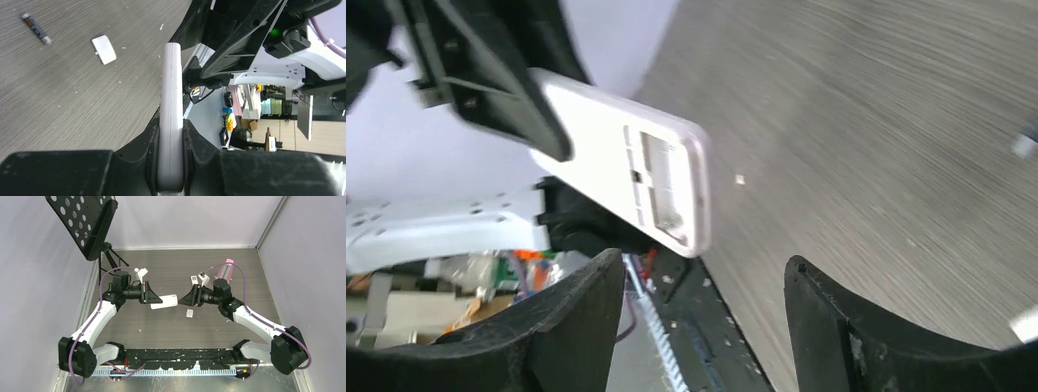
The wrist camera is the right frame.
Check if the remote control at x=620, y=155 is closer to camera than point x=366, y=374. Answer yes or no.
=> no
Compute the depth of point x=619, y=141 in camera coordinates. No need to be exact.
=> about 17 centimetres
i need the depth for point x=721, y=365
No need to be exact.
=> about 42 centimetres
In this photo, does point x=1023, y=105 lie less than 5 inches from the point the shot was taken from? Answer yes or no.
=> no
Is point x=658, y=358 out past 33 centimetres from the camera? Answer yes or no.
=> yes
